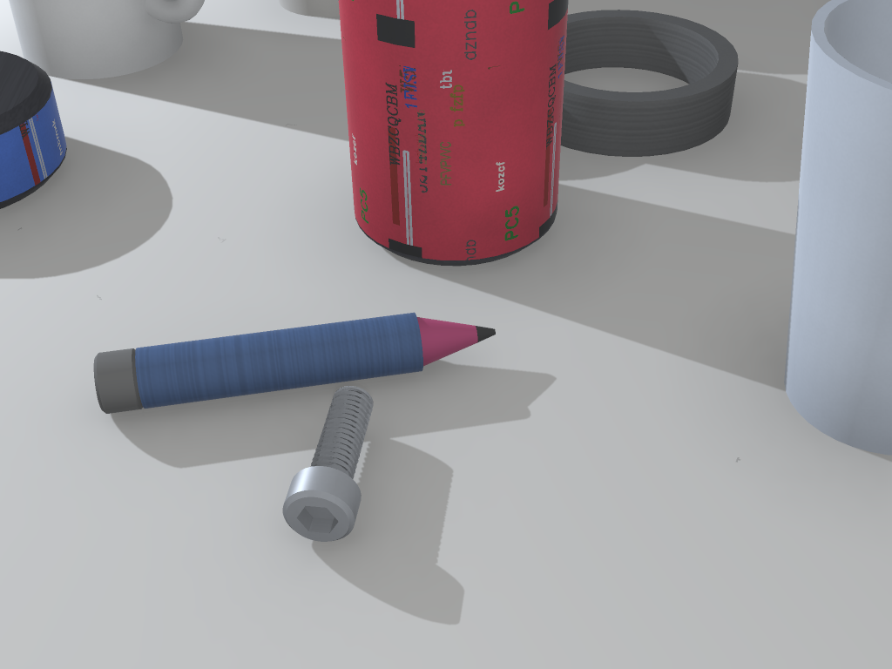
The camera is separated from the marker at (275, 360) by 33cm.
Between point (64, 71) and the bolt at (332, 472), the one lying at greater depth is point (64, 71).
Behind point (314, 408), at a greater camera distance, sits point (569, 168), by 11cm.
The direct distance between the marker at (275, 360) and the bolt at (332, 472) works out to 5cm.
